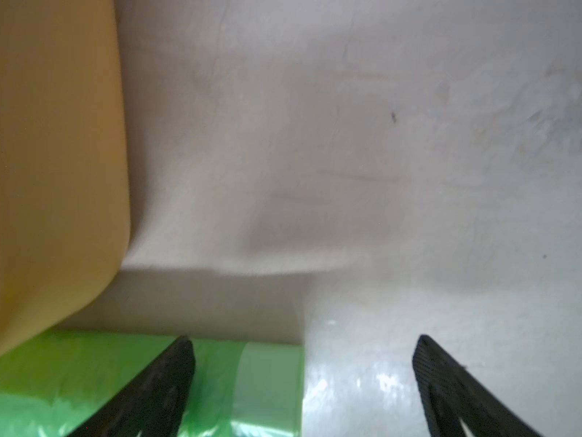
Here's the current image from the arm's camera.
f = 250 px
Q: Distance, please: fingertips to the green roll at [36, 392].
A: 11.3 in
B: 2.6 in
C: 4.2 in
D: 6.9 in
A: C
